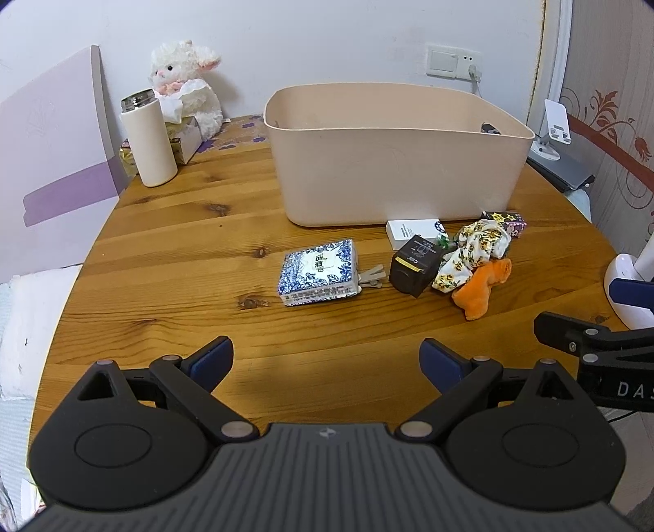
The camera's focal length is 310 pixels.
If you're looking at the plush lamb in the image and want to look at the blue-and-white patterned pack next, which way do you shift your gaze, right or left?
Right.
For someone opposite the camera, to bring the white flask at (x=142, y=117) closer to the blue-and-white patterned pack, should I say move it to your left or right?
Left.
